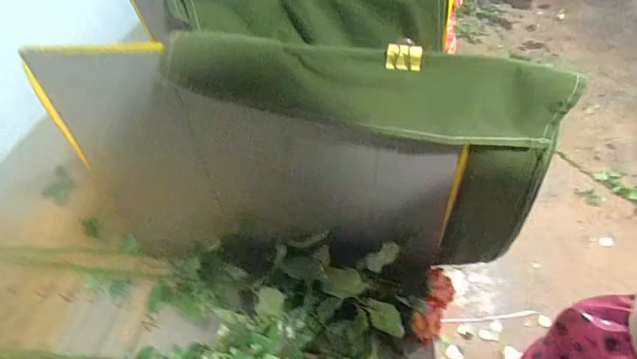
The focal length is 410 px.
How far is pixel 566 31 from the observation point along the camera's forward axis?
2.284m

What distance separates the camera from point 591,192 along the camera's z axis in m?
1.624

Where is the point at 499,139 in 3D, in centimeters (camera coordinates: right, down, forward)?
(18.2, -4.0, 40.8)

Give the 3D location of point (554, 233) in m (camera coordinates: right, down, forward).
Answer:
(0.858, 0.195, 1.480)

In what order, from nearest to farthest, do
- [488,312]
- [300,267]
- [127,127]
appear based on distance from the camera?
[127,127]
[300,267]
[488,312]

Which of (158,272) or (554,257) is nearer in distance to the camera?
(158,272)

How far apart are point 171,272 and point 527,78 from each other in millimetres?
592

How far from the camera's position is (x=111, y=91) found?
47.1 cm

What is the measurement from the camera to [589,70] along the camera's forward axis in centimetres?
216.5

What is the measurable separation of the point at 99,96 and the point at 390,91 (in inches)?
13.29

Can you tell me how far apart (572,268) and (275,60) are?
1452 mm

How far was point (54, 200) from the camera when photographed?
82.4 centimetres

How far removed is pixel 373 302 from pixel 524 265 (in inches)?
44.19

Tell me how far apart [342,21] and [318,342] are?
1.593 ft

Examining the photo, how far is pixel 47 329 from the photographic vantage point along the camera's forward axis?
630 mm

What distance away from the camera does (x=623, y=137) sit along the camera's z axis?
180.3cm

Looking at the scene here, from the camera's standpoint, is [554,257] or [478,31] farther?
[478,31]

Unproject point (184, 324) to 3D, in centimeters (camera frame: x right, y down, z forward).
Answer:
(-21.0, 22.6, 63.6)

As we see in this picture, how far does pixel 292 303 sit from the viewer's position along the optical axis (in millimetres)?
624

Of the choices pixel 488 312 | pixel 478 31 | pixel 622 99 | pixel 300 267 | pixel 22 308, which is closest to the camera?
pixel 300 267

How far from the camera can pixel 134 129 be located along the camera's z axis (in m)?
0.514

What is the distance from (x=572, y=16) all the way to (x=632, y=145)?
40.01 inches

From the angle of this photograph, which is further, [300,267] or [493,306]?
[493,306]
